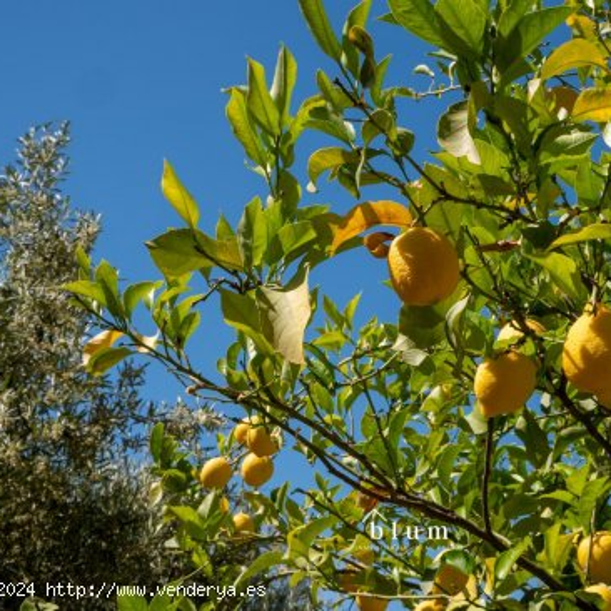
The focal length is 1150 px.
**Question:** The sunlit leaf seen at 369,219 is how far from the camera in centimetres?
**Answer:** 101.0 cm

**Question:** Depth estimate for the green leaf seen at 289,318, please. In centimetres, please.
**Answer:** 88.3 cm

